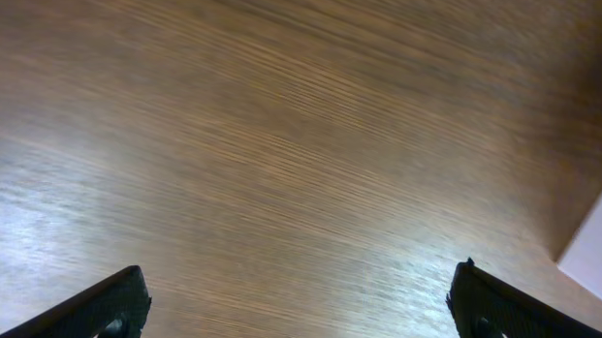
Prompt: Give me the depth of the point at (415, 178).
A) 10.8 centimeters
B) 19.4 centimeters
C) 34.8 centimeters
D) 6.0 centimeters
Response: B)

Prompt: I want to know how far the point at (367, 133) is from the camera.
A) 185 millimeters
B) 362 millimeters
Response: A)

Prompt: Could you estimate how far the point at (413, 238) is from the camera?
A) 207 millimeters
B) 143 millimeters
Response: A)

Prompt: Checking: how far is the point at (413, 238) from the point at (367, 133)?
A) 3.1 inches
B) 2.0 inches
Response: A)

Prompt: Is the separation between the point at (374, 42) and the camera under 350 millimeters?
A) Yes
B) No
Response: A)

